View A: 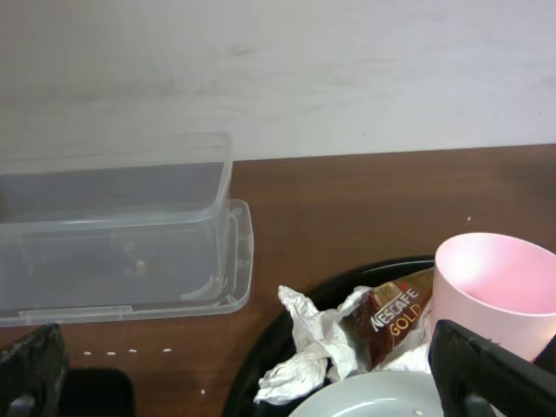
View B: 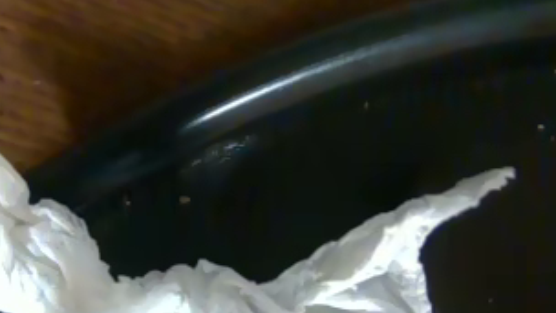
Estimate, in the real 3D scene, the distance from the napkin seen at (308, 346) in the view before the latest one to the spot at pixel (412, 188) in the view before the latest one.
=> 33.0cm
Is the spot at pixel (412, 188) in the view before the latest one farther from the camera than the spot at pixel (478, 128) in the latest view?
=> Yes
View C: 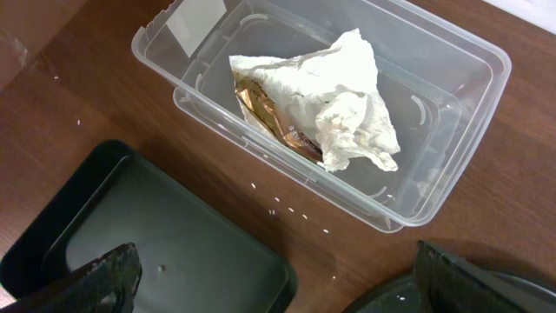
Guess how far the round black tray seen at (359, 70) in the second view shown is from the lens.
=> 9.0cm
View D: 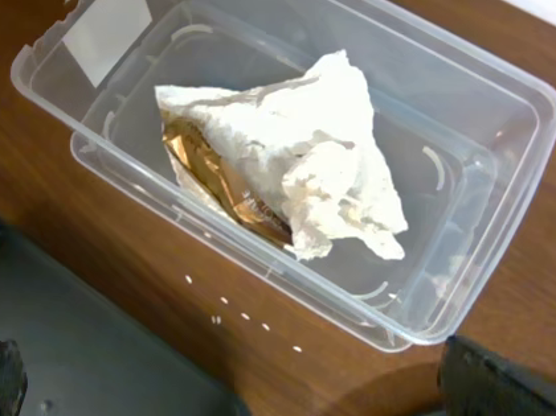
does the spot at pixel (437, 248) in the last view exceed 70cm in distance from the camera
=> No
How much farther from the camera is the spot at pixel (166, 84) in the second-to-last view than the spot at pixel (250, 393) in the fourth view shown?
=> 6.1cm
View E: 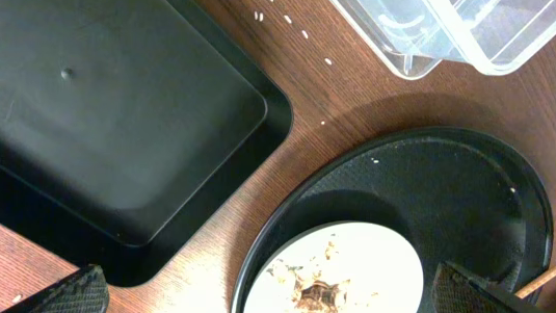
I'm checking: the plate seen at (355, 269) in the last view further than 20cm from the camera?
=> Yes
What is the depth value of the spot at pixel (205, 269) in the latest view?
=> 30.3cm
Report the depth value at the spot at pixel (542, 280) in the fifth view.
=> 38.2cm
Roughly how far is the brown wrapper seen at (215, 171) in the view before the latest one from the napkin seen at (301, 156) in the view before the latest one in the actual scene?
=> 7.5cm
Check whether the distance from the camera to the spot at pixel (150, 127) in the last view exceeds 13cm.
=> Yes
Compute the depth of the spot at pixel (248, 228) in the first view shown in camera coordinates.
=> 43.8cm
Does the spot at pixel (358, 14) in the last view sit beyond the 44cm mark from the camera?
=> No
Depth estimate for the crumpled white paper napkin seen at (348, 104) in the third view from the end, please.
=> 32.8cm
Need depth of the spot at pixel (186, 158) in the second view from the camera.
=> 9.9cm
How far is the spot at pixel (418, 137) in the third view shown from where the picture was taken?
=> 34.2cm
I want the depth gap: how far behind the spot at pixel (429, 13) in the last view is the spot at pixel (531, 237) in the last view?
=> 17.0cm
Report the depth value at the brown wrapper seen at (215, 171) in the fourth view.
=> 32.6cm
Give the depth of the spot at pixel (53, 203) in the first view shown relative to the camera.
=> 47.1cm
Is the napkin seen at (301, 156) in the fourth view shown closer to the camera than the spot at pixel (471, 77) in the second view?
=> No
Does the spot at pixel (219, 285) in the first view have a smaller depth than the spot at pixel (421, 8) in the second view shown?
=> No
